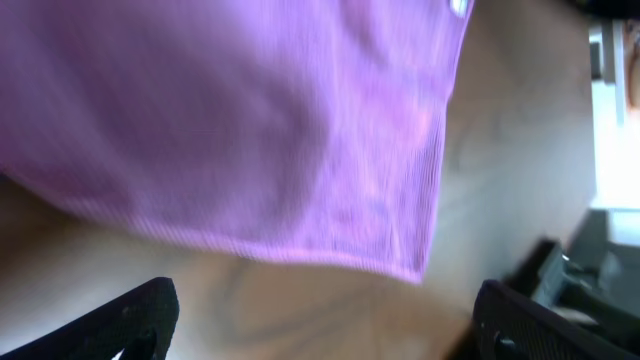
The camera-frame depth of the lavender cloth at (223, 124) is 15.3cm.
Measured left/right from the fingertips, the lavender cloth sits 4.6cm left.
